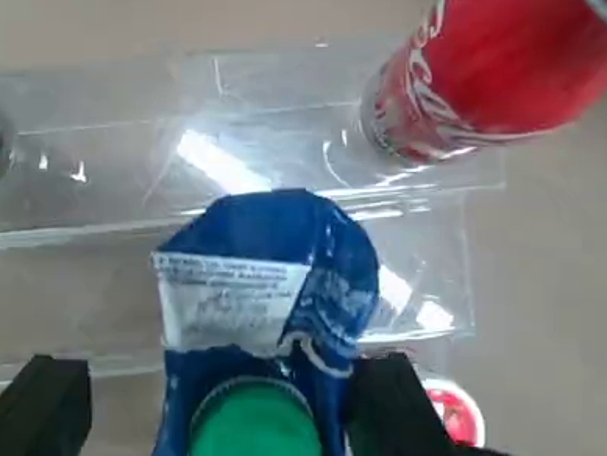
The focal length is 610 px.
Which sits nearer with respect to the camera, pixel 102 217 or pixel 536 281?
pixel 102 217

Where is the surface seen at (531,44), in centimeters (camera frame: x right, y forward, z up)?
(5.4, 14.3, 4.3)

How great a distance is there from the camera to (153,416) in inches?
16.51

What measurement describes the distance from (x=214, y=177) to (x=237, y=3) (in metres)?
0.202

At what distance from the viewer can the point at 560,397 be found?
1.481 feet

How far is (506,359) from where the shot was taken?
17.58 inches

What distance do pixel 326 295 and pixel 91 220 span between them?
0.161m

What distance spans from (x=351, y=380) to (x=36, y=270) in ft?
1.063

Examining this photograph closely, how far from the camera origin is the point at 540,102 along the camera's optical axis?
0.513 ft

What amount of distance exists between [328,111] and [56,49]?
239 millimetres

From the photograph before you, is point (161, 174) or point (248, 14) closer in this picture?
point (161, 174)

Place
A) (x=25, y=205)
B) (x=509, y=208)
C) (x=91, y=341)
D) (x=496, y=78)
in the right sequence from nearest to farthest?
(x=496, y=78)
(x=25, y=205)
(x=91, y=341)
(x=509, y=208)

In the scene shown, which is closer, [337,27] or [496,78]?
[496,78]

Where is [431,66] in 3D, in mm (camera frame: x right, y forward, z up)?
(37, 177, 48)

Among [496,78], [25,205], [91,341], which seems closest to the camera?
[496,78]

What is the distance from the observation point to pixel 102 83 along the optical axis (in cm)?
26.3

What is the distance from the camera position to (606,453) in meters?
0.456

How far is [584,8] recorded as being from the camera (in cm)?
12.4

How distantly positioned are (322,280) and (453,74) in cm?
7.1

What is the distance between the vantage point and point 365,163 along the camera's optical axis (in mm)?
279

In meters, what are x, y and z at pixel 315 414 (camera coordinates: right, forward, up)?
(0.003, 0.151, -0.045)

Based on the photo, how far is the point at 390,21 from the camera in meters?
0.432

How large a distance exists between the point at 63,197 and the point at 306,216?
16.1 cm
